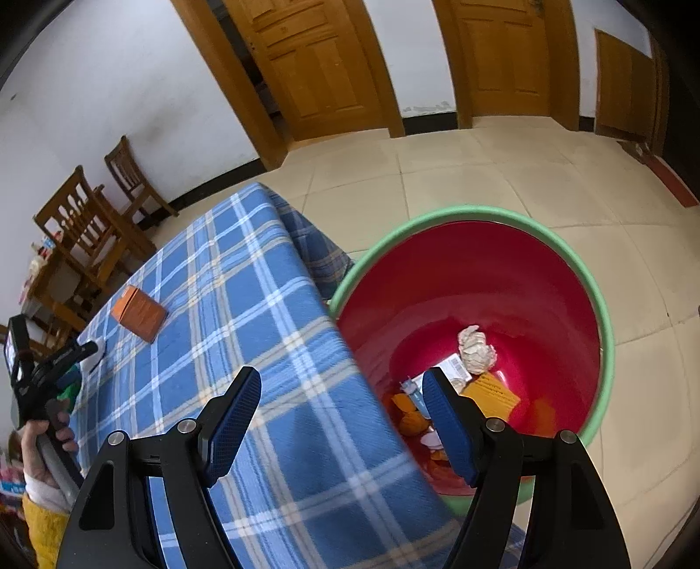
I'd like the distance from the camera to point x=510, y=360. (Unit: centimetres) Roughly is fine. 34
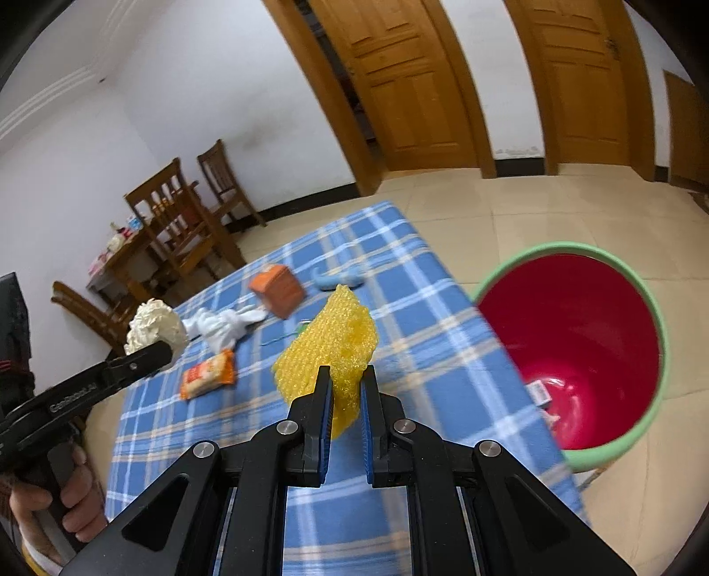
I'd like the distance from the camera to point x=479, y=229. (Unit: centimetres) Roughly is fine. 117
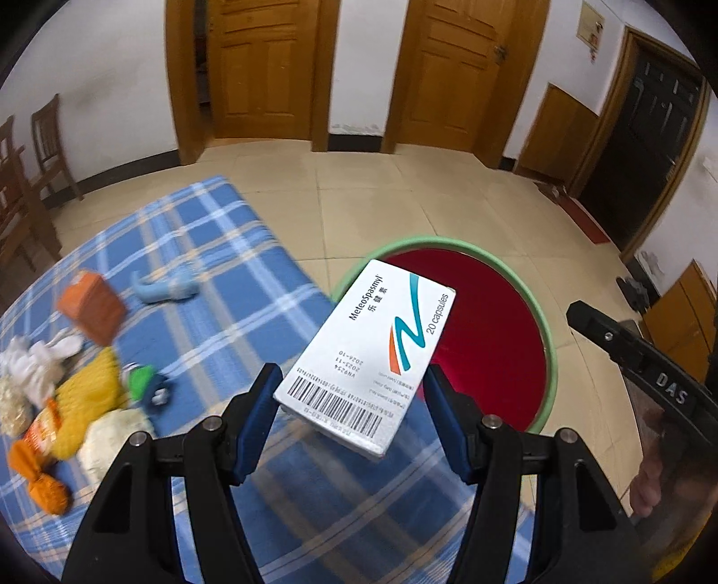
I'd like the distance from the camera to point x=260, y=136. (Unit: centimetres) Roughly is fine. 167
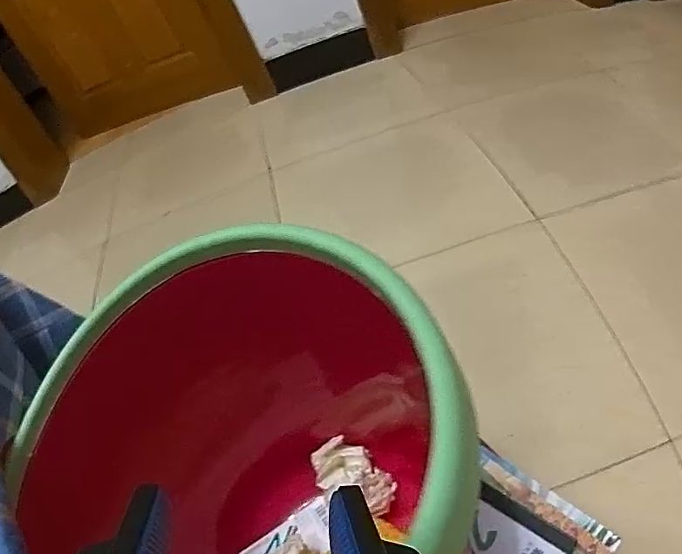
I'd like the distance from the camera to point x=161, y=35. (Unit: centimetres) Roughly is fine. 176
